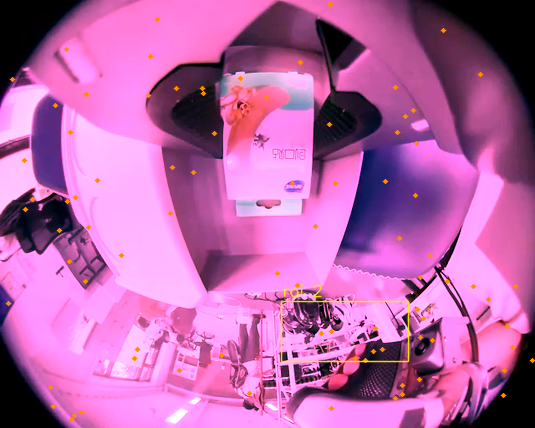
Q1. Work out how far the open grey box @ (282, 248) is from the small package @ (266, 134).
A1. The open grey box @ (282, 248) and the small package @ (266, 134) are 12.8 centimetres apart.

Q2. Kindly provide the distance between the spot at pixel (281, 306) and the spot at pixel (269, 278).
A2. The straight-line distance between the spot at pixel (281, 306) and the spot at pixel (269, 278) is 171.6 centimetres.

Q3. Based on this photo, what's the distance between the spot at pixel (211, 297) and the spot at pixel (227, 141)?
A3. Measured in 3D, the distance from the spot at pixel (211, 297) to the spot at pixel (227, 141) is 199.1 centimetres.

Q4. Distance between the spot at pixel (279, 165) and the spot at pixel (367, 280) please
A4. Going straight from the spot at pixel (279, 165) to the spot at pixel (367, 280) covers 220.2 centimetres.

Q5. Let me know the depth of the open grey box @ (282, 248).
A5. Seen from the camera, the open grey box @ (282, 248) lies at a depth of 15.9 centimetres.

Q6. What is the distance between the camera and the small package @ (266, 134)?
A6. The small package @ (266, 134) has a depth from the camera of 7.9 centimetres.

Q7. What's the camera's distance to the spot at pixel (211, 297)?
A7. In this image, the depth of the spot at pixel (211, 297) is roughly 150.7 centimetres.

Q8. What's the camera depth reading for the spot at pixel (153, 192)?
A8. The depth of the spot at pixel (153, 192) is 5.8 centimetres.

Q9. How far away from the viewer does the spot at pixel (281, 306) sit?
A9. Seen from the camera, the spot at pixel (281, 306) lies at a depth of 144.8 centimetres.

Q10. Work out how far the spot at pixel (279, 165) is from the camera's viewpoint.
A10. The spot at pixel (279, 165) is at a depth of 8.9 centimetres.

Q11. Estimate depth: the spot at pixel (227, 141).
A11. Seen from the camera, the spot at pixel (227, 141) lies at a depth of 8.0 centimetres.

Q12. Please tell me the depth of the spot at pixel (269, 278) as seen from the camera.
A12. The camera is separated from the spot at pixel (269, 278) by 13.3 centimetres.

